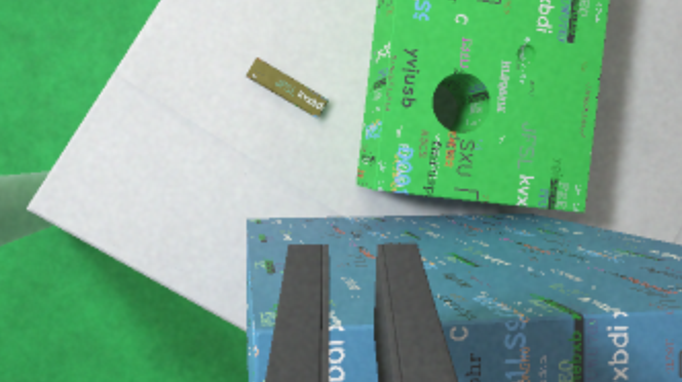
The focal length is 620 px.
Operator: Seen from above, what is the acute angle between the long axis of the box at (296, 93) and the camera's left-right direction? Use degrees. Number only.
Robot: 30
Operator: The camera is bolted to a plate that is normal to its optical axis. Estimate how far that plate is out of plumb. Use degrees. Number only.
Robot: 80
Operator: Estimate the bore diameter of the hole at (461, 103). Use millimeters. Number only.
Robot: 34
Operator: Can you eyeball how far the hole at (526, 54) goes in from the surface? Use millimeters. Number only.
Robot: 4
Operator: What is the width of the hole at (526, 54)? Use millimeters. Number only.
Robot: 11
